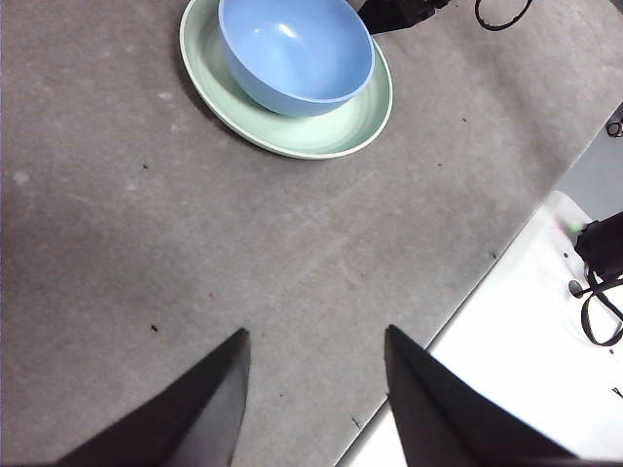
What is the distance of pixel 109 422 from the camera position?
26.8 centimetres

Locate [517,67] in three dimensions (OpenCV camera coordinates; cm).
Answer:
(25.9, -21.8, 58.0)

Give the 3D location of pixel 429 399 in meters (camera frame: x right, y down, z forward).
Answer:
(0.021, 0.031, 0.084)

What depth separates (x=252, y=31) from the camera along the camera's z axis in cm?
40.9

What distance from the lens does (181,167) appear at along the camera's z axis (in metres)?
0.346

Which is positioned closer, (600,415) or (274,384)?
(274,384)

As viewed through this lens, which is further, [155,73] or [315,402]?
[155,73]

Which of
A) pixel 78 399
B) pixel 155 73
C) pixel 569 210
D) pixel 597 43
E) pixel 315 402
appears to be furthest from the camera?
pixel 597 43

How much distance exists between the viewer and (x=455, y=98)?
0.508 metres

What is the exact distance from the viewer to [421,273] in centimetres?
39.9

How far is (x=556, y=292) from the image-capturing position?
17.91 inches

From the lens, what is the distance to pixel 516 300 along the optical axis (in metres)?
0.430

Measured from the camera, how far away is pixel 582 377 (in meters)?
0.426

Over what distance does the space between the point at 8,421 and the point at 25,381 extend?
23 mm

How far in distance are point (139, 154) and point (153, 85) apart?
6.7 centimetres

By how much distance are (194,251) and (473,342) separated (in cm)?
25.2

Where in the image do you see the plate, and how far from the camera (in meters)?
[331, 131], 0.416 meters

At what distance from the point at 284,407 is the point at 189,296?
10.3 centimetres

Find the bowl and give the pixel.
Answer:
[292, 53]
